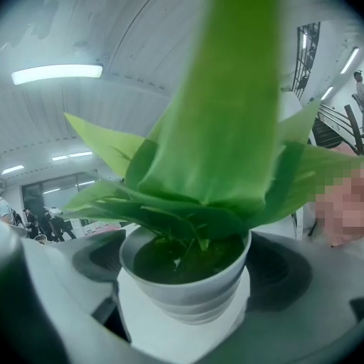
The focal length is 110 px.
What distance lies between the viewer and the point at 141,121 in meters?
2.554

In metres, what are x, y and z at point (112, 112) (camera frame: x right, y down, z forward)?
(-1.568, -1.553, 1.906)

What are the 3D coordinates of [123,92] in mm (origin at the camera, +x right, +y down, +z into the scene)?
(-1118, -1681, 1513)

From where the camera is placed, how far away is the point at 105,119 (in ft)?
6.604

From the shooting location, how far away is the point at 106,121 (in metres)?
2.084

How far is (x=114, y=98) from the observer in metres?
1.564

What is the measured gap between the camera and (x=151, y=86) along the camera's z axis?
5.165 ft

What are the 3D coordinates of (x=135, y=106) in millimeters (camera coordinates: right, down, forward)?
(-1058, -1688, 2005)

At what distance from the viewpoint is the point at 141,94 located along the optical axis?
170.8 cm

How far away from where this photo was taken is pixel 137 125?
267.0 centimetres

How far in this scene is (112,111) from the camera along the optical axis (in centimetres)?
186.6

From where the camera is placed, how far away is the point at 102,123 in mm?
2080
